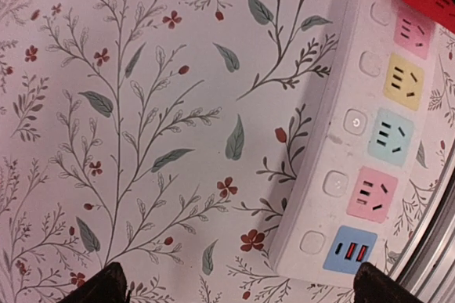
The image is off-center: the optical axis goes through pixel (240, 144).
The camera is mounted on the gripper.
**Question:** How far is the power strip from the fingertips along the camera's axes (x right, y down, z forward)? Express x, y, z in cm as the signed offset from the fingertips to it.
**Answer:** (7.8, -4.3, 7.0)

